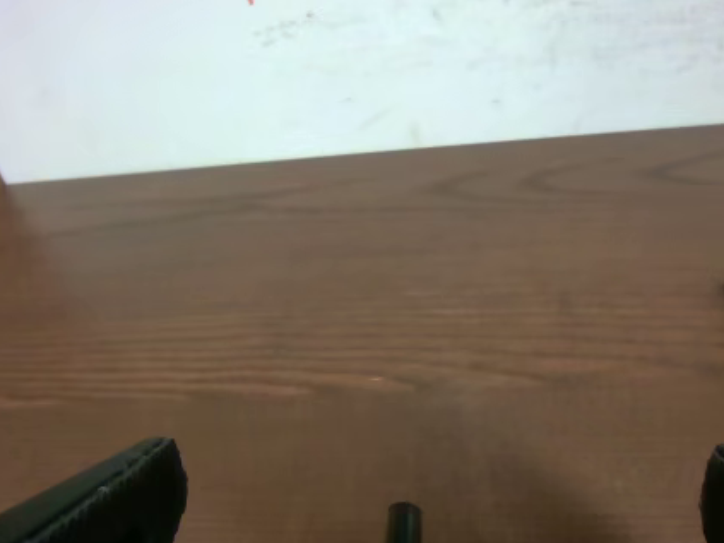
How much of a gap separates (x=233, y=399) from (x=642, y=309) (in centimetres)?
26.1

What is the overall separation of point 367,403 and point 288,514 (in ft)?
0.243

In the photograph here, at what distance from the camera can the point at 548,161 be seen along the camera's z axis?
0.529 meters

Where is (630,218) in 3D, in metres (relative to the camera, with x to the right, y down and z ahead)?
(0.216, -0.043, 0.422)

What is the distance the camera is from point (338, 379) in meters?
0.341

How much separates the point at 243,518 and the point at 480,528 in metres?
0.113

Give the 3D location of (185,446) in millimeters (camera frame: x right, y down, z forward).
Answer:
(-96, 97, 322)

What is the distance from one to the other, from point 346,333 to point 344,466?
0.104 meters

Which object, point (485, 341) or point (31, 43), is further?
point (31, 43)

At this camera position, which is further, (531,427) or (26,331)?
(26,331)

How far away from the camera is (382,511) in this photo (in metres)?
0.262

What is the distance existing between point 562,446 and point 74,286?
409 millimetres

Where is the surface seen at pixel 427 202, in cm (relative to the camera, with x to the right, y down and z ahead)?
(6.0, -6.2, 50.2)

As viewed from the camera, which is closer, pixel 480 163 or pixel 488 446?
pixel 488 446

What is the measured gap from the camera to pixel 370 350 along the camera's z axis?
1.170 feet

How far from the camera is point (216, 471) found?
0.303 metres

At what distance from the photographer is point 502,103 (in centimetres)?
54.9

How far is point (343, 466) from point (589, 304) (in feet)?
0.618

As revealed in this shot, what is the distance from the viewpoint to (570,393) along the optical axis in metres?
0.295

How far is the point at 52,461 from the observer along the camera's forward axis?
33.3 cm

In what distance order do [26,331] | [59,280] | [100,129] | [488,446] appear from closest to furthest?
1. [488,446]
2. [26,331]
3. [59,280]
4. [100,129]

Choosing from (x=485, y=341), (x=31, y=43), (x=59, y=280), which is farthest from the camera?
(x=31, y=43)

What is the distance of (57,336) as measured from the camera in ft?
1.423
